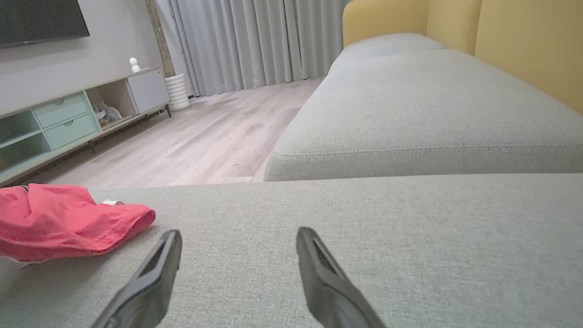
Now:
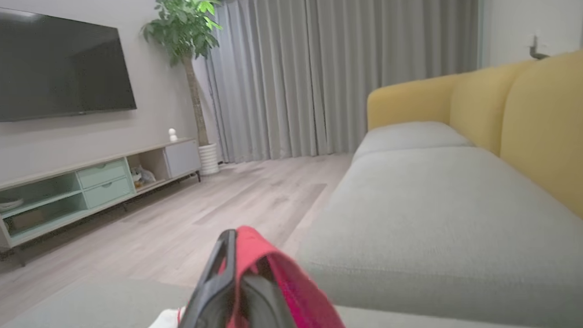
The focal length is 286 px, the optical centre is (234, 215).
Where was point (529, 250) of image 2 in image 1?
[497, 118]
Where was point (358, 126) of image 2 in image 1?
[334, 48]
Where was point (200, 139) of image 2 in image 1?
[165, 70]
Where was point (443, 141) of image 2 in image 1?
[418, 47]
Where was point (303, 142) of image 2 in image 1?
[277, 67]
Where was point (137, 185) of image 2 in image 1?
[102, 123]
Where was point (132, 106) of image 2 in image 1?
[85, 32]
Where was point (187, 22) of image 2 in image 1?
out of view
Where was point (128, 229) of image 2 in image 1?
[99, 169]
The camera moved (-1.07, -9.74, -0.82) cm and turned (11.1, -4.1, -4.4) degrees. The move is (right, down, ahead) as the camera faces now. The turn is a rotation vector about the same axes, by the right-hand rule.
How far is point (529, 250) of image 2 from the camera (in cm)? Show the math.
Same point in image 1: (497, 118)
Lens distortion: too large to triangulate
Depth ≈ 45.5 cm
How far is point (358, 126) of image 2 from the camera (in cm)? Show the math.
Same point in image 1: (334, 48)
Lens distortion: small
With the camera's turn undone = (334, 48) rotated by (-11.1, 4.1, 4.4) degrees = (358, 120)
Shift in y = 120 − 126 = -6 px, too small to triangulate
Depth ≈ 329.0 cm
